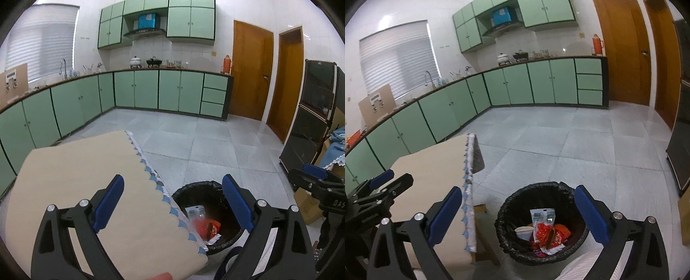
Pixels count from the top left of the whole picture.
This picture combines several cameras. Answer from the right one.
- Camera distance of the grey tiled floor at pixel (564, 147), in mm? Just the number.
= 1254
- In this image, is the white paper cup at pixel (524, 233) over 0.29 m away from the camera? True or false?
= True.
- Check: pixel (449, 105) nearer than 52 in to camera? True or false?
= False.
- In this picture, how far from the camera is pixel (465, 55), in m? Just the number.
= 2.602
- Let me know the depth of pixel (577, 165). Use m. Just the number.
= 1.006
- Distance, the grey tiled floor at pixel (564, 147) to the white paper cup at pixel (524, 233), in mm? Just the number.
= 912
